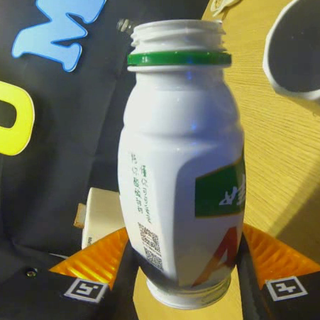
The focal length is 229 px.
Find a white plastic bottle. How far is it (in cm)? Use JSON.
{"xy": [182, 168], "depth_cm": 7.4}
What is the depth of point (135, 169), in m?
0.082
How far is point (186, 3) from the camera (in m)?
0.796
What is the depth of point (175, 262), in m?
0.086
